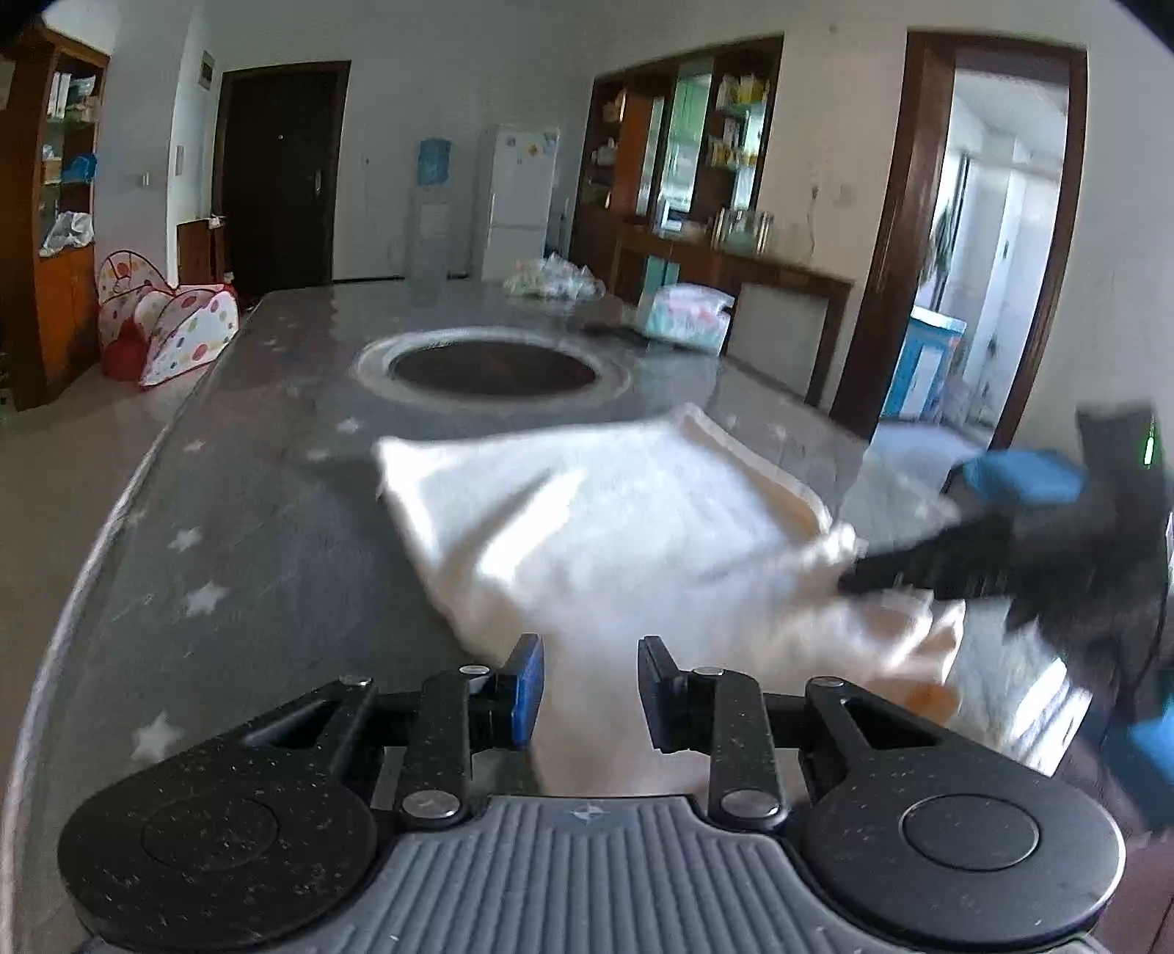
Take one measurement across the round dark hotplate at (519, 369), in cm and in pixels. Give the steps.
Actual size ≈ 23.5 cm
Opposite edges: (389, 365), (596, 372)
Apparent size = √((596 - 389)² + (372 - 365)²) = 207 px
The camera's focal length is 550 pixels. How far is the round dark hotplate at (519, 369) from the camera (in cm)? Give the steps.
Distance = focal length × actual size / apparent size = 550 × 23.5 / 207 = 62.4 cm
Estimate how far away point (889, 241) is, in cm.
180.3
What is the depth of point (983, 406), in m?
3.30
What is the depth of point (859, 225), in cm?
191.8
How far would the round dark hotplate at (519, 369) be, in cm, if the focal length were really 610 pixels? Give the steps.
Distance = focal length × actual size / apparent size = 610 × 23.5 / 207 = 69.3 cm
